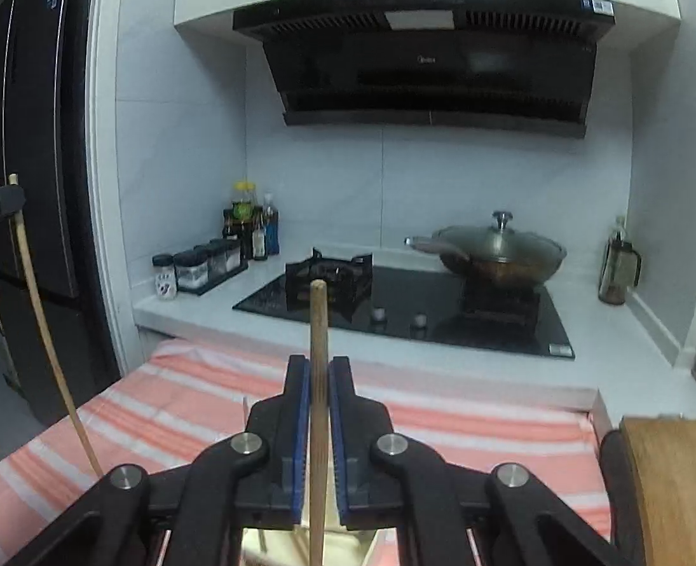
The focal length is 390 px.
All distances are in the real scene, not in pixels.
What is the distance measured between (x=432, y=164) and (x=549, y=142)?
366 mm

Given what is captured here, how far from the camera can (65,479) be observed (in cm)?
39.6

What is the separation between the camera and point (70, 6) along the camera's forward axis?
571 millimetres

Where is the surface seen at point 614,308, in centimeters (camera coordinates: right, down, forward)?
(72.6, 7.7, 88.1)

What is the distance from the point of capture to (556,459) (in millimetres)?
489

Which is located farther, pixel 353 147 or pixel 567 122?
pixel 353 147

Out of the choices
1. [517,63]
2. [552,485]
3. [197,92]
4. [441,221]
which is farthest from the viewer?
[441,221]

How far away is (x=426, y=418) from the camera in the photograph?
605 mm

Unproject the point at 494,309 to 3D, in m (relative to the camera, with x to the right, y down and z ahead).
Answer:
(0.333, 0.062, 0.840)

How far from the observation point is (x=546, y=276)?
77.1 cm

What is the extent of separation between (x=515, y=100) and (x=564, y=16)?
0.32 meters

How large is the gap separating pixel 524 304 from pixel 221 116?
101.4 cm

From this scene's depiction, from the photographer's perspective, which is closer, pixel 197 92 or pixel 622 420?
pixel 622 420

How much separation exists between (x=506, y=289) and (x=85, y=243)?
0.97m

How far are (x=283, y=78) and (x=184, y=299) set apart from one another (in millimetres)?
662

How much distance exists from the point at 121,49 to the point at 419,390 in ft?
3.18

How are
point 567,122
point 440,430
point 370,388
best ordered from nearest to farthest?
1. point 440,430
2. point 370,388
3. point 567,122

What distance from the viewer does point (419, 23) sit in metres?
0.76

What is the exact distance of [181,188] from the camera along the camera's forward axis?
0.99m

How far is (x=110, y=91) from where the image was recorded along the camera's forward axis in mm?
673

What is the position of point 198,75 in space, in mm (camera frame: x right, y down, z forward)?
(-425, -598, 955)

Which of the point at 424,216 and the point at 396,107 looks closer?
the point at 396,107

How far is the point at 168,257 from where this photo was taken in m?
0.88
